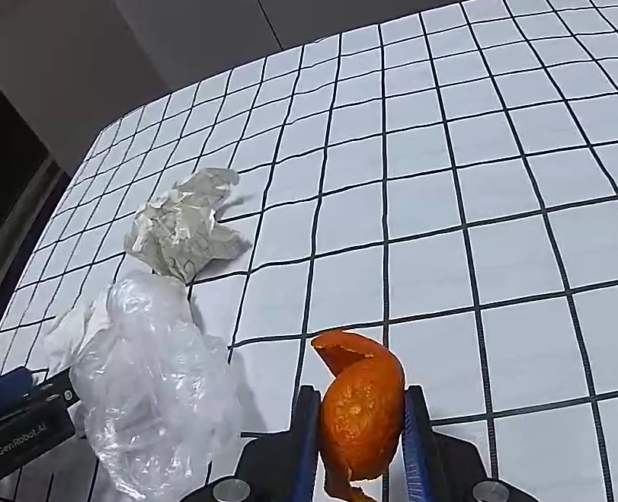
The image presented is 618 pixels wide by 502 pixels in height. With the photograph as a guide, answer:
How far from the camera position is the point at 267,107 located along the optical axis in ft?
1.25

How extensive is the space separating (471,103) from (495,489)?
0.26 meters

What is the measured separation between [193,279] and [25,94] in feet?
2.54

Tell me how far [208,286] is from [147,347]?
0.07 m

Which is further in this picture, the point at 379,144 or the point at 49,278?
the point at 49,278

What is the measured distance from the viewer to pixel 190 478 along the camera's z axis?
157 millimetres

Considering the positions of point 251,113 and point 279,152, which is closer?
point 279,152

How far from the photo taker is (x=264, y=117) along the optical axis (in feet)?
1.22

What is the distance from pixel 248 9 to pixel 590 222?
1104 mm

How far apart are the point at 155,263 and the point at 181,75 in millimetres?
1125

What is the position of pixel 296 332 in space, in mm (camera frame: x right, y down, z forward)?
(-6, 37, 213)

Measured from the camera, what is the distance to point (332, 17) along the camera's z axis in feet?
3.49

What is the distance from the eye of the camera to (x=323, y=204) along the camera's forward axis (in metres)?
0.27

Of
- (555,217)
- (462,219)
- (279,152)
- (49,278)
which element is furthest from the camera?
(49,278)

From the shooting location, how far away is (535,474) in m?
0.13

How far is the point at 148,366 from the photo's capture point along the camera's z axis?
19.0 cm

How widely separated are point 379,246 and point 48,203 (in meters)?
0.79

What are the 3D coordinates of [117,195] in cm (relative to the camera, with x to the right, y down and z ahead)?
(-17.4, -5.3, 40.0)

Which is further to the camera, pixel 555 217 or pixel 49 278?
pixel 49 278

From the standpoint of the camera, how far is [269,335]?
21.8 centimetres

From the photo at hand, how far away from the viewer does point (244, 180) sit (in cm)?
31.8

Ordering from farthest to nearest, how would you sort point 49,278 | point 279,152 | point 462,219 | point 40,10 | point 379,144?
point 40,10, point 49,278, point 279,152, point 379,144, point 462,219

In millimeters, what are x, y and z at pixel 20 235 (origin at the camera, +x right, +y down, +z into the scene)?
(-516, -39, 721)
